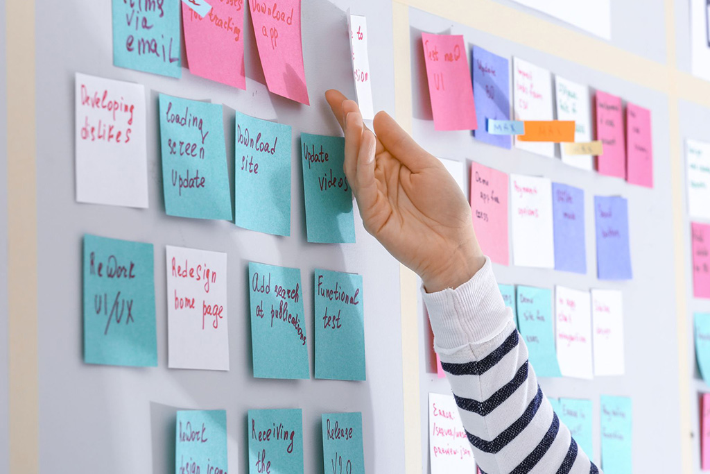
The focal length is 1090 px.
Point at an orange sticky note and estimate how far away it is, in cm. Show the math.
Location: (549, 130)
Edges: (518, 136), (573, 130)
Apparent span = √((573 − 518)² + (136 − 130)²) = 55 px
Physical span ≈ 4.6 cm
Distance = focal length × physical span / apparent span = 1090 × 4.6 / 55 = 91.2 cm
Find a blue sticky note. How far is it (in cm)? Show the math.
Location: (119, 302)
Edges: (114, 239), (123, 364)
Apparent span = √((123 − 114)² + (364 − 239)²) = 125 px
Physical span ≈ 7.5 cm
Distance = focal length × physical span / apparent span = 1090 × 7.5 / 125 = 65.4 cm
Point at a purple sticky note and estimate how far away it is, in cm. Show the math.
Location: (491, 94)
Edges: (487, 51), (496, 146)
Apparent span = √((496 − 487)² + (146 − 51)²) = 95 px
Physical span ≈ 7.5 cm
Distance = focal length × physical span / apparent span = 1090 × 7.5 / 95 = 86.1 cm
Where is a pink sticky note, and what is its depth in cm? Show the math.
Location: (490, 211)
Edges: (482, 165), (497, 263)
Apparent span = √((497 − 482)² + (263 − 165)²) = 99 px
Physical span ≈ 7.7 cm
Distance = focal length × physical span / apparent span = 1090 × 7.7 / 99 = 84.8 cm
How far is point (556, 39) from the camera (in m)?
0.92
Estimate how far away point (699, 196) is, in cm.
104.5
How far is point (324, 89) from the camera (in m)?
0.76
